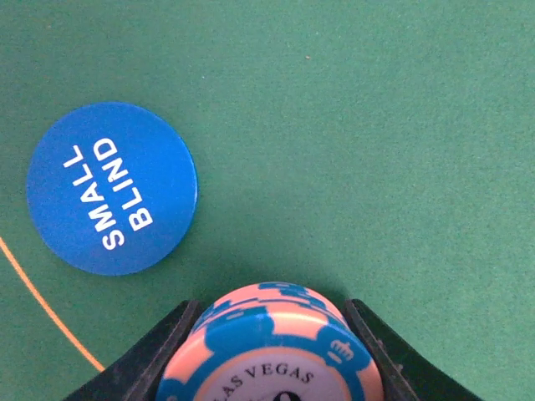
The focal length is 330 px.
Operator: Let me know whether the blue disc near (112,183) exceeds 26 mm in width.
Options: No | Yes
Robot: Yes
